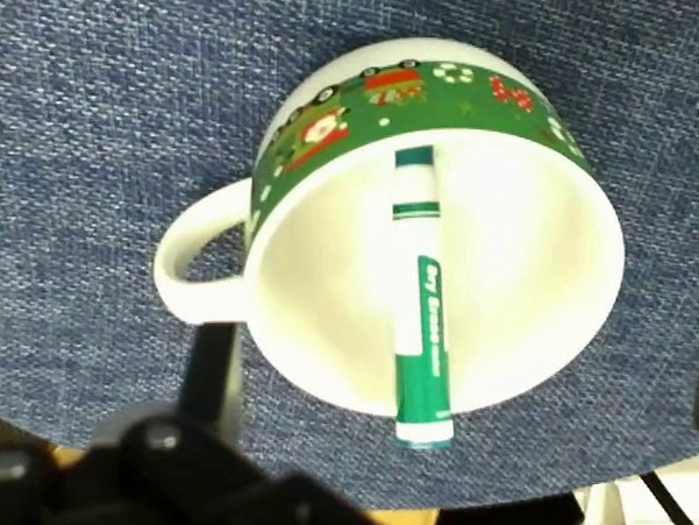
A straight line from the surface at x=130, y=307 to the white-and-green cup at x=463, y=101 would be 198 mm long.
A straight line from the surface at x=14, y=64 to the surface at x=106, y=390 would be 174 mm long.
A straight line from the surface at x=259, y=21 to the surface at x=476, y=19 would be 78 mm long.
A straight line from the surface at x=154, y=57 to the surface at x=290, y=129 would be 70 mm long.
The distance between the lens and the white-and-green cup at x=463, y=101 is 247 mm.
Measured from the camera, the surface at x=130, y=307 is 380 mm away.
From where the picture was taken, the surface at x=259, y=21 is about 300 mm away.
